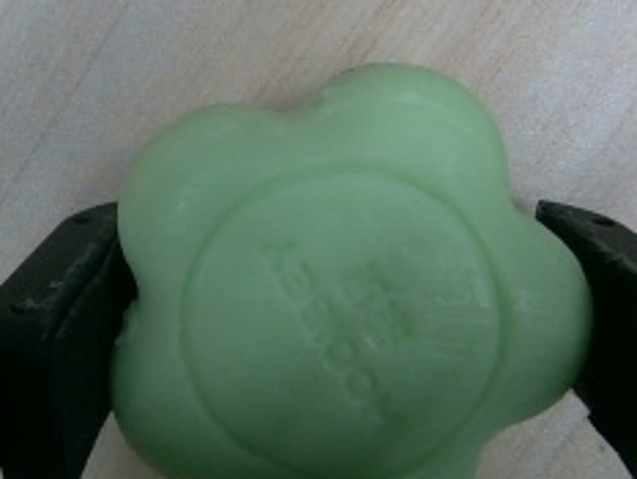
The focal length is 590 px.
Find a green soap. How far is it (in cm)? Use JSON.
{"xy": [359, 318], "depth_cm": 6.3}
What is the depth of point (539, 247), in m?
0.07
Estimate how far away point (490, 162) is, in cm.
6.8
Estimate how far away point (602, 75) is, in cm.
10.2
